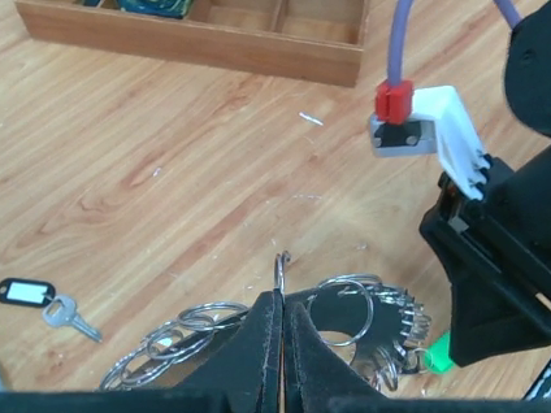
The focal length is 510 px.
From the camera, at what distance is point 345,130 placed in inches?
19.54

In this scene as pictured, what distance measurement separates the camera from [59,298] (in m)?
0.400

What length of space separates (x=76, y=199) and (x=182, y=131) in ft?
0.381

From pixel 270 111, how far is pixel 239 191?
0.099 meters

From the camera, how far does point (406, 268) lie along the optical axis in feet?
1.376

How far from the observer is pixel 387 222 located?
443 millimetres

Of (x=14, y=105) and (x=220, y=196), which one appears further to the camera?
(x=14, y=105)

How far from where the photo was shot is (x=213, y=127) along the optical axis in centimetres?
49.5

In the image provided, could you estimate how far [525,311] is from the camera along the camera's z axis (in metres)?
0.272

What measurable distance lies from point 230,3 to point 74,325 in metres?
0.378

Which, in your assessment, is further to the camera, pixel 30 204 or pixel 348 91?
pixel 348 91

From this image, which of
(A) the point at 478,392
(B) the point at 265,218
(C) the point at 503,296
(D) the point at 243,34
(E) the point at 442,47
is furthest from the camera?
(E) the point at 442,47

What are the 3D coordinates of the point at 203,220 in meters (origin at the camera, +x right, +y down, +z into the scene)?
(-0.062, 0.012, 0.441)

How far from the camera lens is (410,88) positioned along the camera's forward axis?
0.266m

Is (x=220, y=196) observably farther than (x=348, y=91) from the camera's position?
No

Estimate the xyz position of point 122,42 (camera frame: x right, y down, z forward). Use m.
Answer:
(-0.155, -0.167, 0.532)

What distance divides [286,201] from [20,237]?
229mm

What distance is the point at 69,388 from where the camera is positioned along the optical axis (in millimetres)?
364

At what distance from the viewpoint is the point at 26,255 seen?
42.1 centimetres

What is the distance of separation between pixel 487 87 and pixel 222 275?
1.115ft

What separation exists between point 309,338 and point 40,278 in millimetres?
363

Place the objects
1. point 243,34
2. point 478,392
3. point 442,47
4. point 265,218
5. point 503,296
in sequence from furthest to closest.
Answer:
point 442,47, point 243,34, point 265,218, point 478,392, point 503,296

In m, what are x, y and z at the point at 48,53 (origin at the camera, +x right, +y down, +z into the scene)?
(-0.236, -0.159, 0.543)
